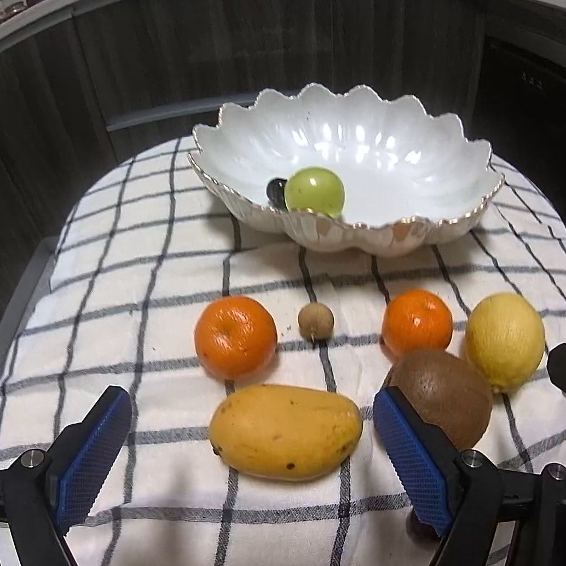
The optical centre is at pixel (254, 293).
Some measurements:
What is the position of the dark plum expressed in the camera frame? Axes: x right, y down, z forward. Answer in cm.
(2.0, -9.3, 28.0)
Relative to the camera, where is the kiwi? Axes are x right, y down, z forward; units are cm.
(8.6, 4.4, 13.1)
What translation vector, in cm, points from the camera to the green apple? Axes: x right, y down, z forward.
(4.5, -7.8, 23.9)
Suppose the camera sits at the origin with axes x right, y down, z forward. Where, in cm, is the small brown longan?
(3.8, 1.4, 20.2)
What is the position of the mango expressed in the camera frame? Axes: x right, y down, z forward. Answer in cm.
(1.5, 6.0, 14.2)
